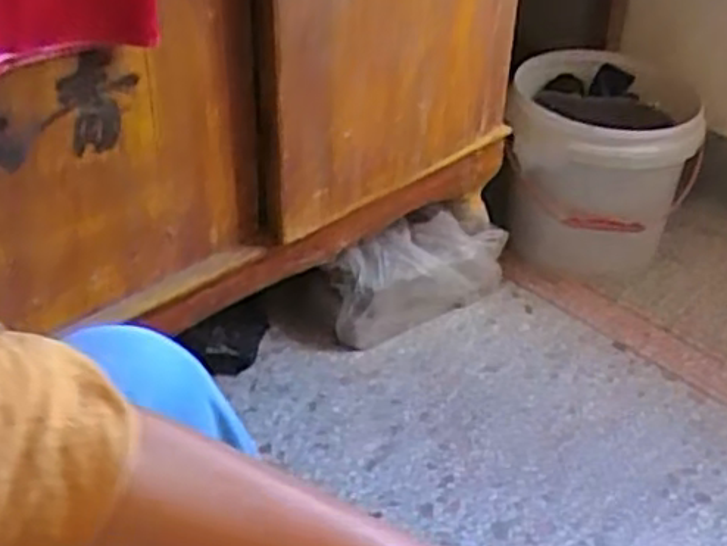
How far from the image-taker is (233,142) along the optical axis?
2.814 feet

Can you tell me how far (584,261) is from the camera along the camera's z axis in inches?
49.79

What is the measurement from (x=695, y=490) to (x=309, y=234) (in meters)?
0.510

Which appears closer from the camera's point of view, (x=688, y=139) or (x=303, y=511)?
(x=303, y=511)

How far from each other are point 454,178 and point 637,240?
309 mm

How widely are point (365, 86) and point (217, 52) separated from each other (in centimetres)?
16.7

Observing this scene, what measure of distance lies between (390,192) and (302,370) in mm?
259

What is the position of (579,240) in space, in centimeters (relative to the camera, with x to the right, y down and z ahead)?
(30.3, -4.6, 124.5)

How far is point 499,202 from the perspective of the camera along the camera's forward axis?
50.25 inches

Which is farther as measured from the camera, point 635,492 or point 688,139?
point 688,139

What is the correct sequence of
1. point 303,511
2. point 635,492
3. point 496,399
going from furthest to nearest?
point 496,399, point 635,492, point 303,511

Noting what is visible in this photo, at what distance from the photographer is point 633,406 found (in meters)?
1.091

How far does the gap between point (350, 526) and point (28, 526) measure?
11.6 cm

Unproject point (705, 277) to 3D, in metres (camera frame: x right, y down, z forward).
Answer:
(0.514, 0.006, 1.322)

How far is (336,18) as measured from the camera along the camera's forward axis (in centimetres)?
83.6

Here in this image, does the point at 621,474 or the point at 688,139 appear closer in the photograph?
the point at 621,474

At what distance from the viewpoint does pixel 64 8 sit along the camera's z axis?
66.0 cm

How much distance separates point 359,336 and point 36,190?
50.2 cm

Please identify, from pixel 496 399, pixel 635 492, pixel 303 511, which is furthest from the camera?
pixel 496 399

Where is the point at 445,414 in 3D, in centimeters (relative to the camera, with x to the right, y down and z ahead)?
(9.9, 16.5, 107.3)

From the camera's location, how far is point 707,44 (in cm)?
137.7

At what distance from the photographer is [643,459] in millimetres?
1024

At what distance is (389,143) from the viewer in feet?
3.089
